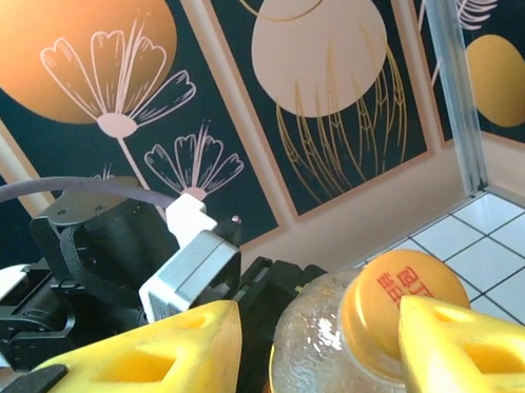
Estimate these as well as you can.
### Align with the orange cap near [381, 300]: left or right? Tell me briefly.
Right, I think.

### What's the approach-axis offset to the orange cap near [381, 300] from the fingertips? Tell me briefly.
The orange cap near [381, 300]: 0.008 meters.

